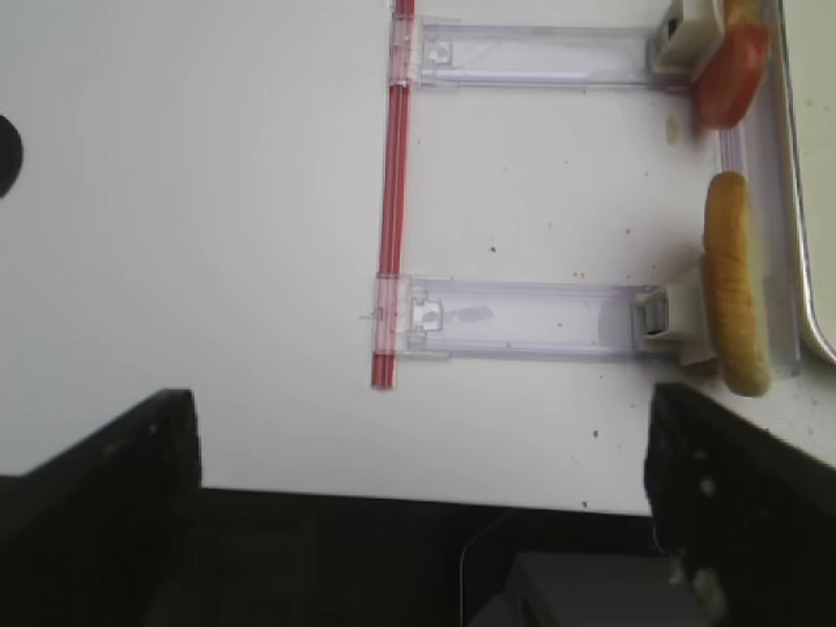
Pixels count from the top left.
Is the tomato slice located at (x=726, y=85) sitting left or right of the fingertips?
Right.

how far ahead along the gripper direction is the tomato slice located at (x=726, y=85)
188 mm.

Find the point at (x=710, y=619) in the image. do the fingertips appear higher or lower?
Higher.

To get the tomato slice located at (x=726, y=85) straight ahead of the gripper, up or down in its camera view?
Up.

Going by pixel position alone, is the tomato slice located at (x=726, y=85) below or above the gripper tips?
Above.

